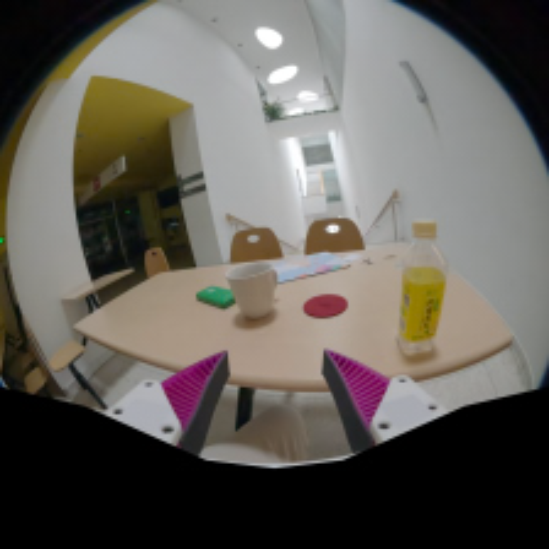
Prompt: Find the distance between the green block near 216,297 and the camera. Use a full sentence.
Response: The camera depth at the green block near 216,297 is 51.5 cm.

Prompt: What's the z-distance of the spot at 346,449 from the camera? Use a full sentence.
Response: The spot at 346,449 has a depth from the camera of 63.8 cm.

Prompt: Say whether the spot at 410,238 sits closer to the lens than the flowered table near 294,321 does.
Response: I'd need a view that shows the flowered table, and this one doesn't.

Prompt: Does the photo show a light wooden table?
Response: Yes

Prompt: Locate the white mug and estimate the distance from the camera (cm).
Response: 256,292, 38.9 cm

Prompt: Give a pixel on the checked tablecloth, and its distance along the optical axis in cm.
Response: I can't answer that: there isn't a checked tablecloth in the photo.

